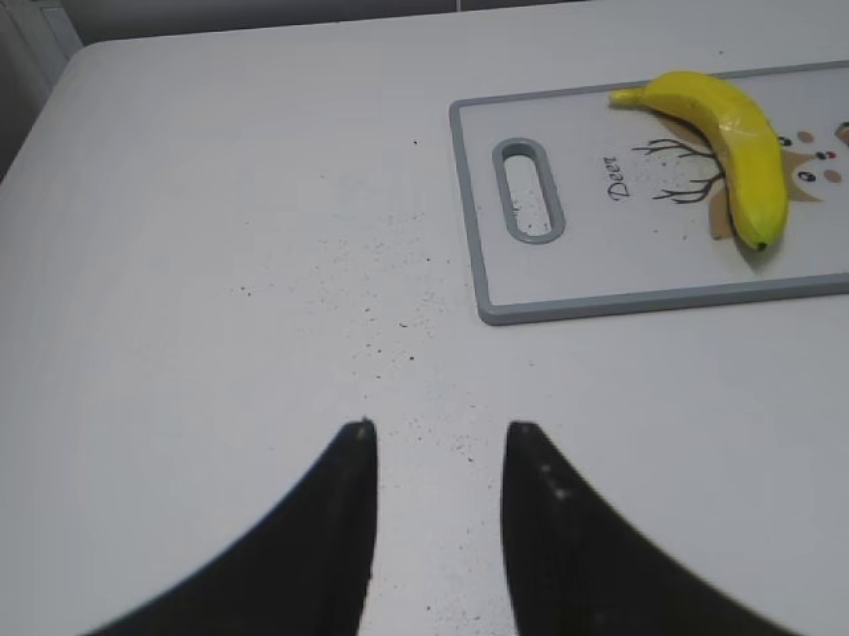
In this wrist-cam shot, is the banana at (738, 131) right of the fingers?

yes

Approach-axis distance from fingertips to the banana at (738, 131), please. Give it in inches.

14.2 in

